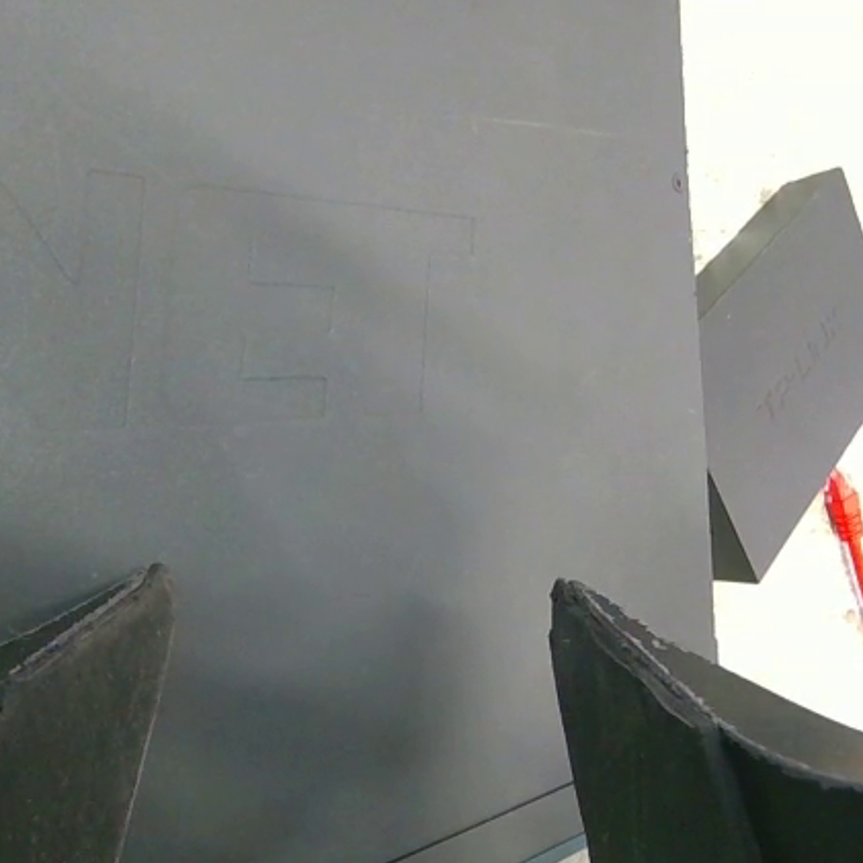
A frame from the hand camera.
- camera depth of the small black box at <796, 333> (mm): 319
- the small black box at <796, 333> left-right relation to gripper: right
